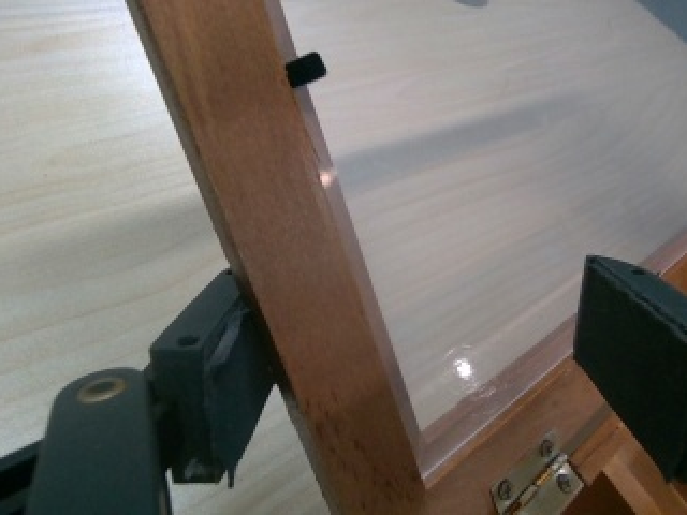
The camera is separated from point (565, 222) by 24.1 cm.
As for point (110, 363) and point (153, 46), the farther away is point (110, 363).
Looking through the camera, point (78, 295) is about 15.6 cm away.
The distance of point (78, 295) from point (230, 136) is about 11.0 cm.
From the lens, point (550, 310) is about 20.6 cm away.
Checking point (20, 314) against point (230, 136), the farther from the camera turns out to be point (20, 314).
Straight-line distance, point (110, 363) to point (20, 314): 3.1 cm.
